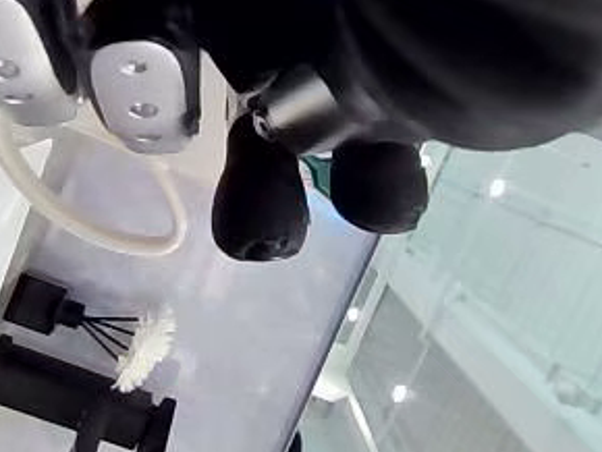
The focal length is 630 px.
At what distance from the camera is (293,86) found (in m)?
0.088

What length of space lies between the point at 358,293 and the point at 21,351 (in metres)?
0.292

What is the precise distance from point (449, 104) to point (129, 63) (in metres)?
0.050

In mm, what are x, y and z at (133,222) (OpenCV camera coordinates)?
(-145, -2, 535)

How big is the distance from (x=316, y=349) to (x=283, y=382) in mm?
44

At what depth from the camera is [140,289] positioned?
54.8cm

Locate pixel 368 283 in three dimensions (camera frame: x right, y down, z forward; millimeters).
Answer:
(61, 51, 579)

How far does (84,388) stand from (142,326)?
0.066 m

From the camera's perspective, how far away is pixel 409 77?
0.070 meters

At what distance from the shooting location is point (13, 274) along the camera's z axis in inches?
18.18

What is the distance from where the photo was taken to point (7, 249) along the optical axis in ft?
1.394

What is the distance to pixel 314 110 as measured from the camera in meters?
0.088

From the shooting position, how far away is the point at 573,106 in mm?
64

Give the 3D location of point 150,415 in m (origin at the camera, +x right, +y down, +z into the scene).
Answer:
(-0.123, 0.155, 0.515)

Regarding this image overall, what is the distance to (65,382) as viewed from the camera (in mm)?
491

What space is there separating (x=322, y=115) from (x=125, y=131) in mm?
43

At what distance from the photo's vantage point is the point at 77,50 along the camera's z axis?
0.323 feet

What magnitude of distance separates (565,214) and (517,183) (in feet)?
0.206
